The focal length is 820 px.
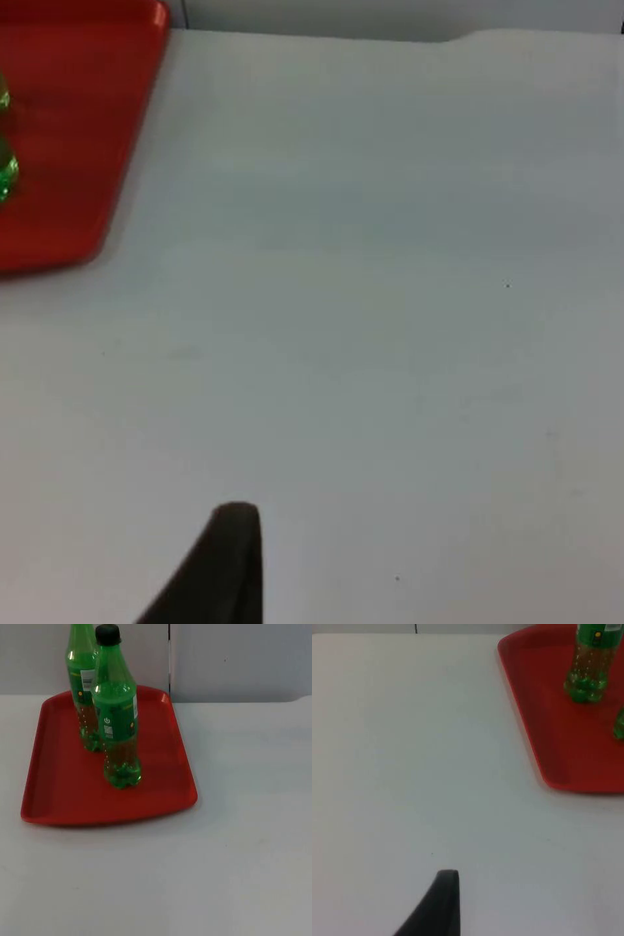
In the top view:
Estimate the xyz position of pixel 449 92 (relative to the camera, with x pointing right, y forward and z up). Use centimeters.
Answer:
(11.3, 67.8, 18.0)

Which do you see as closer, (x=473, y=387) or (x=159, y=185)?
(x=473, y=387)

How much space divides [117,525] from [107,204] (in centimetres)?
25.8

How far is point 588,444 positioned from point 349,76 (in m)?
0.390

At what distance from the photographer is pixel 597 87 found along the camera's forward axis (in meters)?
0.667

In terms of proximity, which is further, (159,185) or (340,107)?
(340,107)

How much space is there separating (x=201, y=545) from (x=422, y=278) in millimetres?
453

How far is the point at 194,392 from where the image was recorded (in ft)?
1.607

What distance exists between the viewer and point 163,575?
41.4 centimetres

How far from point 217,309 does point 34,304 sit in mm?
126

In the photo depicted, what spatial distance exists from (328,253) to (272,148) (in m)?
0.128

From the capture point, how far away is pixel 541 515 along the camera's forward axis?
424 millimetres

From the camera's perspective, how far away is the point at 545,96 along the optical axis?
0.665 m

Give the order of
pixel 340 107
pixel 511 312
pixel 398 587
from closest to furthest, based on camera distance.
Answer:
pixel 398 587
pixel 511 312
pixel 340 107

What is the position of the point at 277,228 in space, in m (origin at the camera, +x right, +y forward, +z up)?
(-0.025, 0.583, 0.059)

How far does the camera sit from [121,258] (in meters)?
0.572

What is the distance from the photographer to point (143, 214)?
60.2cm

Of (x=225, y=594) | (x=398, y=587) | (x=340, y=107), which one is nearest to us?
(x=225, y=594)

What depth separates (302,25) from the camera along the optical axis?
2.533 feet

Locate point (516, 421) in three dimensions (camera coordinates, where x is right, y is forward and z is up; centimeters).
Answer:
(11.6, 46.3, -6.1)

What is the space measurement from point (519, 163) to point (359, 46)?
206 millimetres

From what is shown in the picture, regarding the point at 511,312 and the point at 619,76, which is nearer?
the point at 511,312

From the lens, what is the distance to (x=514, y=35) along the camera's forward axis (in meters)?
0.726
